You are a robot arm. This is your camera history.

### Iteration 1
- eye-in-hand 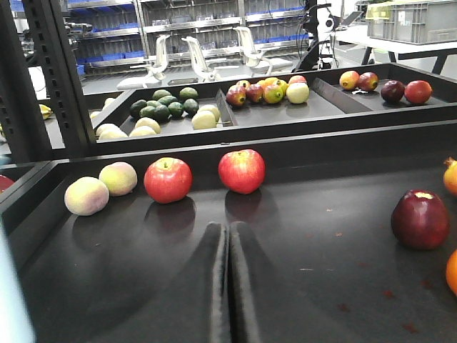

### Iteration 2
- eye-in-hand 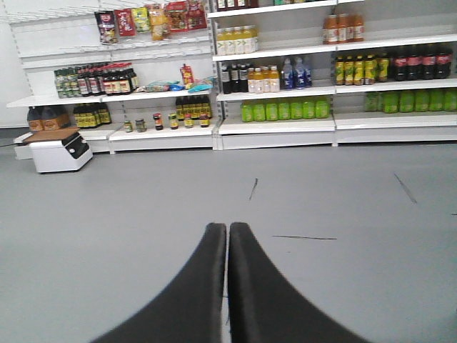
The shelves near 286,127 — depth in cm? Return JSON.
{"answer_cm": 273.1}
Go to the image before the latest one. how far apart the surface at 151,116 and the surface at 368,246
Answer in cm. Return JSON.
{"answer_cm": 95.5}
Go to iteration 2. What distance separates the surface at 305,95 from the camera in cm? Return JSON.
{"answer_cm": 263.8}
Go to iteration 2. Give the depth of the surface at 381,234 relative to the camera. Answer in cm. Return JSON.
{"answer_cm": 164.0}
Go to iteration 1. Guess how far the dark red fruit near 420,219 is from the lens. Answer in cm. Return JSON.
{"answer_cm": 49.3}
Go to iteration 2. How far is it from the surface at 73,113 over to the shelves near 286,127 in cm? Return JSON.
{"answer_cm": 201.7}
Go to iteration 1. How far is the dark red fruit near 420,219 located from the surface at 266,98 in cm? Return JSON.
{"answer_cm": 95.0}
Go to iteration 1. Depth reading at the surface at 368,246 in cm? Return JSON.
{"answer_cm": 54.4}
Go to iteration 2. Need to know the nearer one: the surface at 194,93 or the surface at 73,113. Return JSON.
{"answer": "surface at 194,93"}
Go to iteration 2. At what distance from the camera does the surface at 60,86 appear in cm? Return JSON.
{"answer_cm": 304.1}
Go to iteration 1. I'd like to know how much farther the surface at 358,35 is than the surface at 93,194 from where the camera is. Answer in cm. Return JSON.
{"answer_cm": 201.1}
